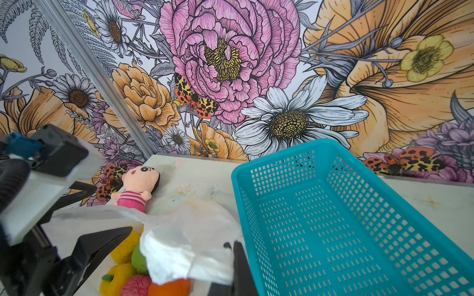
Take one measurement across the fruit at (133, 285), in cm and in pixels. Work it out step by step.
Physical size ≈ 5.5 cm
Edges: (124, 285), (149, 285)
Size in the image = 149 − 124 = 25 px
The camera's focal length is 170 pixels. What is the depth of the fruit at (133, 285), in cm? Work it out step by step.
Depth = focal length × physical size / size in the image = 170 × 5.5 / 25 = 37.4 cm
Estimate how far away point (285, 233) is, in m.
0.374
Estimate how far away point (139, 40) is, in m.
0.460
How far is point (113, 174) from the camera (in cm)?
68.0
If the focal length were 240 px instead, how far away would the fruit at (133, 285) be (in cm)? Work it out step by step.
Depth = focal length × physical size / size in the image = 240 × 5.5 / 25 = 52.8 cm
